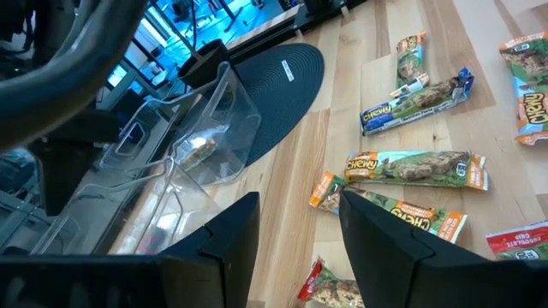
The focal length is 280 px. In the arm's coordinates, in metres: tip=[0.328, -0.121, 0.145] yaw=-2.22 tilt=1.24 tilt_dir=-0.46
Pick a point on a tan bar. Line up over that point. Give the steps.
Tan bar: at (199, 148)
Where the gripper would land: below the image
Offset right in the image ~ -0.166 m
Offset up in the image ~ 0.205 m
Image right, in the arm's axes = (cos(yaw), sin(yaw)) = (cos(-2.22), sin(-2.22)) = (-0.605, -0.797)
Image up, in the arm's axes = (-sin(yaw), cos(yaw)) = (0.797, -0.605)
Move = offset right * image right + offset up * image up = -0.166 * (-0.605, -0.797) + 0.205 * (0.797, -0.605) = (0.264, 0.008) m
Goal = tip + move = (0.328, -0.121) + (0.264, 0.008) = (0.592, -0.113) m
Distance to move = sqrt(0.264**2 + 0.008**2) = 0.264 m
Lined up before moving (within 0.02 m)? 0.264 >= 0.02, so no
